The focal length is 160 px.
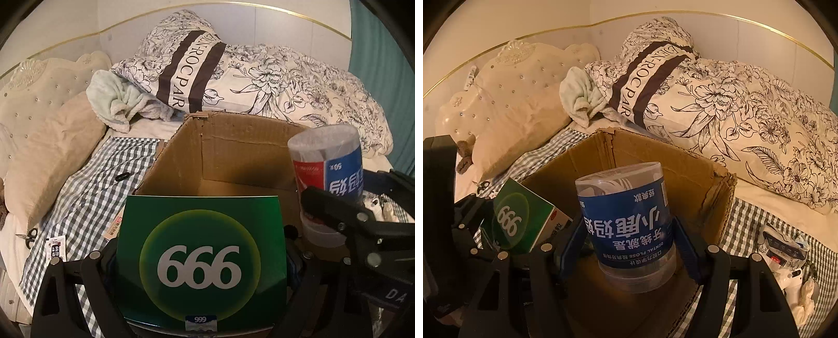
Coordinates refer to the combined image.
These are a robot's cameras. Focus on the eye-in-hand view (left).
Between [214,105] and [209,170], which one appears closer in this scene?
[209,170]

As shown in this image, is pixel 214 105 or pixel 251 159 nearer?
pixel 251 159

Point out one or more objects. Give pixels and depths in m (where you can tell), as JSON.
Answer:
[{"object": "checked cloth", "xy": [103, 187], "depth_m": 0.313}, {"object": "ring", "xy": [122, 177]}, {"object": "green carton", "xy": [201, 260], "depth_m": 0.069}, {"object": "cardboard box", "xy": [234, 145], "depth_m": 0.250}]

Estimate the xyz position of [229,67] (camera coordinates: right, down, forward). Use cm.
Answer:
(7.3, -28.2, 33.4)

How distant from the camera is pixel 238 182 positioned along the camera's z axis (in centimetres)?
30.2

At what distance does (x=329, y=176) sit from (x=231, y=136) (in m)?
0.18

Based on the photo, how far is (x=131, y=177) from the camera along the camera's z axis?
0.33 meters

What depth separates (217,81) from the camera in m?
0.34

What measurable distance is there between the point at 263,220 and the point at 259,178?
0.722 ft

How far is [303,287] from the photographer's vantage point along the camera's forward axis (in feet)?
0.15

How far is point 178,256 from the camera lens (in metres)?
0.07

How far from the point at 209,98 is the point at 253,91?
0.11 m

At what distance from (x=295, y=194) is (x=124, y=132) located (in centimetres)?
52.7

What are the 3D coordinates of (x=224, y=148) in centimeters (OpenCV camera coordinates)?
(3.9, -5.0, 25.7)

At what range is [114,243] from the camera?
0.08m

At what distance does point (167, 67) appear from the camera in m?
0.35

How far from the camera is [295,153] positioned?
3.67 inches

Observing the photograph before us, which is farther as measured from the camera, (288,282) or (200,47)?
(200,47)
